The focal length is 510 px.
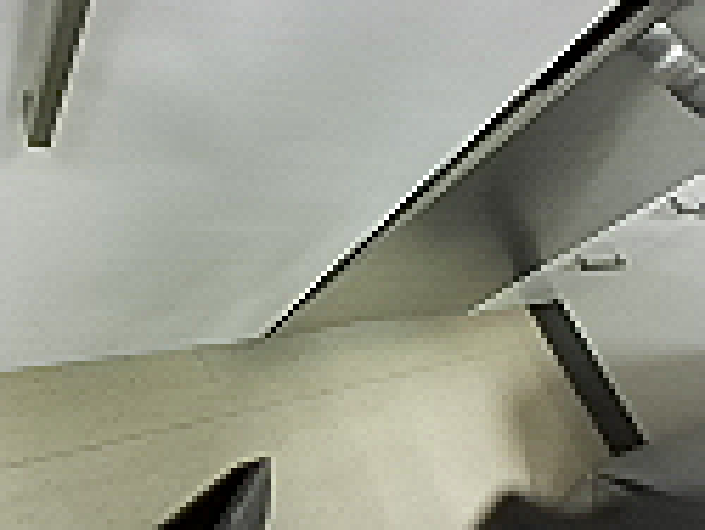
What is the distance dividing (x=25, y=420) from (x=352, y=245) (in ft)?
1.739

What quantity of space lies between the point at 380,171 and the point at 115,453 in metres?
0.586

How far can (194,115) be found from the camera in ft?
1.292

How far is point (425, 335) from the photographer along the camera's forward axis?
1337 mm

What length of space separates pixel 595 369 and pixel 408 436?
76.4 centimetres

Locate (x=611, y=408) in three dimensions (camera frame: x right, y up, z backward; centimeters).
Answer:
(77.0, -42.8, -153.4)

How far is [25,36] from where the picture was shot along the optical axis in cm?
28.6

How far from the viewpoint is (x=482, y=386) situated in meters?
1.357

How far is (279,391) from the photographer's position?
984 millimetres

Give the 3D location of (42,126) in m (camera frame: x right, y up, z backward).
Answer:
(-0.186, 0.083, -0.304)

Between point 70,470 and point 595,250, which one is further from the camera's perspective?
point 595,250

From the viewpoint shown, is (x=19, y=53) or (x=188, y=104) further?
(x=188, y=104)

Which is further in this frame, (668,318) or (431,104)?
(668,318)

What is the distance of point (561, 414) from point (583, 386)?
5.81 inches

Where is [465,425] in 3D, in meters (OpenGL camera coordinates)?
(0.270, -0.386, -1.234)

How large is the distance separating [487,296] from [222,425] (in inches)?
27.37

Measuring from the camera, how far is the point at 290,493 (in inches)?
35.06

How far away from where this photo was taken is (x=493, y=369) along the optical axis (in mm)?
1429

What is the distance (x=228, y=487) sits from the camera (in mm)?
101

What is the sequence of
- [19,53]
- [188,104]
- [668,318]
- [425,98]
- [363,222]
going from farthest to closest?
[668,318], [363,222], [425,98], [188,104], [19,53]

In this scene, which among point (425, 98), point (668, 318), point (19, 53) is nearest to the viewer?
point (19, 53)

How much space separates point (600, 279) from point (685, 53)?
3.831 feet

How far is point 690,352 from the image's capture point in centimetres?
138.8
